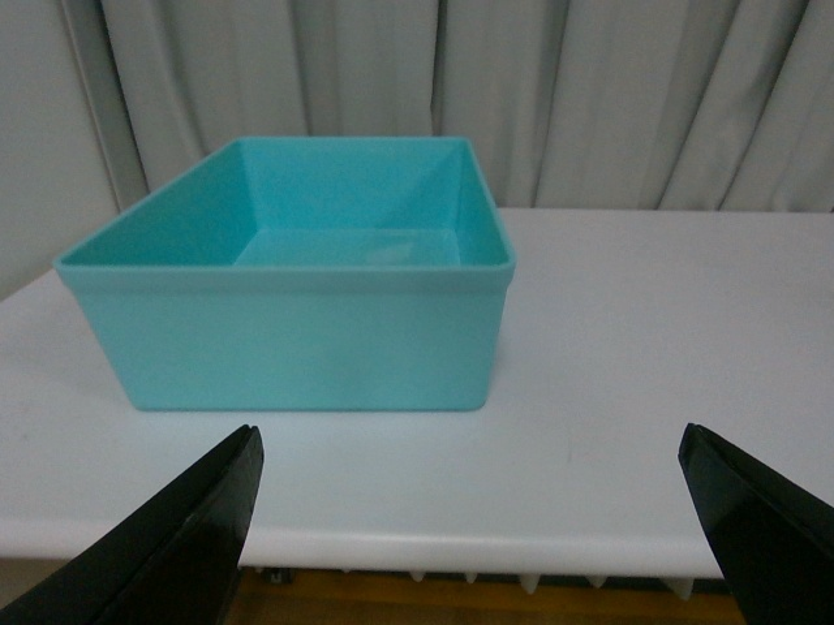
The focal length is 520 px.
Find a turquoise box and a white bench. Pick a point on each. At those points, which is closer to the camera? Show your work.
Turquoise box: at (306, 331), depth ≈ 29.4 cm
White bench: at (653, 363), depth ≈ 39.1 cm
Compare the depths: 29.4 < 39.1
Answer: turquoise box
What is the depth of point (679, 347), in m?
0.415
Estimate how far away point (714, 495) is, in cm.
8.9
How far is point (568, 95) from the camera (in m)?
0.560
